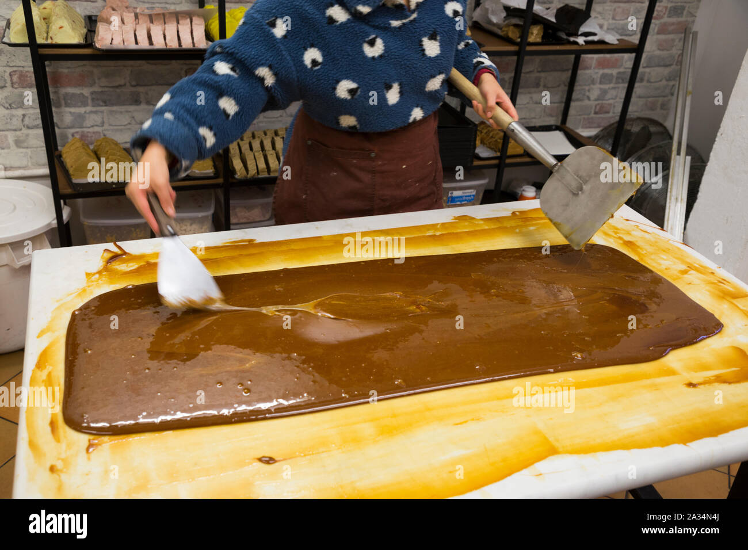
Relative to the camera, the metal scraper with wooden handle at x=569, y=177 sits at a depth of 7 feet.
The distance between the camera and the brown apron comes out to 7 feet.
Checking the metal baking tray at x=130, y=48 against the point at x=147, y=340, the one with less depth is the point at x=147, y=340.
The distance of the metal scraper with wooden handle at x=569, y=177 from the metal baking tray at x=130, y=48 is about 4 feet.
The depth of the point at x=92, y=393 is 5 feet.
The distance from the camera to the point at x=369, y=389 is 5 feet.
